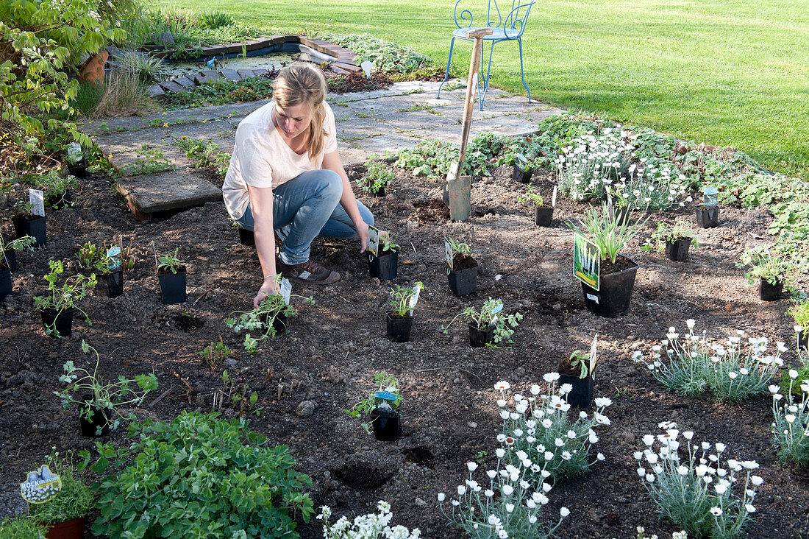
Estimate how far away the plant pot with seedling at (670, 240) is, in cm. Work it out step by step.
Edges: (641, 245), (698, 245)
Physical span ≈ 34.1 cm
Span in the image = 698 − 641 = 57 px
Focal length ≈ 640 px
Distance from the camera = focal length × physical span ÷ span in the image = 640 × 34.1 ÷ 57 = 382.9 cm
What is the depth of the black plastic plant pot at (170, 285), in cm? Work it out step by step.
Edges: (170, 272), (170, 304)
Physical span ≈ 16.5 cm
Span in the image = 304 − 272 = 32 px
Distance from the camera = focal length × physical span ÷ span in the image = 640 × 16.5 ÷ 32 = 330.0 cm
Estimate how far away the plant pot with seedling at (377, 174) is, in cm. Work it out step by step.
Edges: (383, 159), (364, 190)
Physical span ≈ 27.1 cm
Span in the image = √((383 − 364)² + (190 − 159)²) = 36 px
Distance from the camera = focal length × physical span ÷ span in the image = 640 × 27.1 ÷ 36 = 481.8 cm
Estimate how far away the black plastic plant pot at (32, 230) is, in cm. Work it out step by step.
Edges: (15, 230), (46, 230)
Physical span ≈ 18.4 cm
Span in the image = 46 − 15 = 31 px
Distance from the camera = focal length × physical span ÷ span in the image = 640 × 18.4 ÷ 31 = 379.9 cm
